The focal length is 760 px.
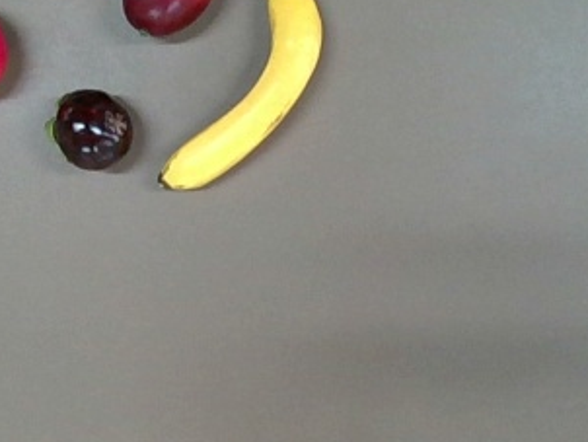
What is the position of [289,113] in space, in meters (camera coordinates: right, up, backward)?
(-0.005, 0.085, -0.612)

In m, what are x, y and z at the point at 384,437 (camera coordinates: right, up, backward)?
(0.077, -0.186, -0.645)

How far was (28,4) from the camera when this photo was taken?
592mm

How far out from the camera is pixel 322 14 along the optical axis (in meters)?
0.61

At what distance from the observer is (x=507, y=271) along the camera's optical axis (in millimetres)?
636

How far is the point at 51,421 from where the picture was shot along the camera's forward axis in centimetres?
62.7

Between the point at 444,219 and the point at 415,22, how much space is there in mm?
158

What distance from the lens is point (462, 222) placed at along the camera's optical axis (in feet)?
2.07

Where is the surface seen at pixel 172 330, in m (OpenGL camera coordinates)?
(-0.103, -0.092, -0.625)

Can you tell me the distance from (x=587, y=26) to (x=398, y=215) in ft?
0.68

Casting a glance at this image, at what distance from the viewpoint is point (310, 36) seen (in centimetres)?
57.5

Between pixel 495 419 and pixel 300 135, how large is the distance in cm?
29.3

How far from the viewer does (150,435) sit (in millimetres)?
633

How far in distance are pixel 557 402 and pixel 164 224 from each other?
0.36 metres

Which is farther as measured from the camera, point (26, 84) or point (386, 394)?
point (386, 394)

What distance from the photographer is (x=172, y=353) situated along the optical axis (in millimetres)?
627

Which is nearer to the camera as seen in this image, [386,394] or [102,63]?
[102,63]

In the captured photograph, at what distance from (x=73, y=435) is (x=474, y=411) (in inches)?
13.56

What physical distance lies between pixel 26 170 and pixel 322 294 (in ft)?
0.86

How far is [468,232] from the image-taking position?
63.1 centimetres
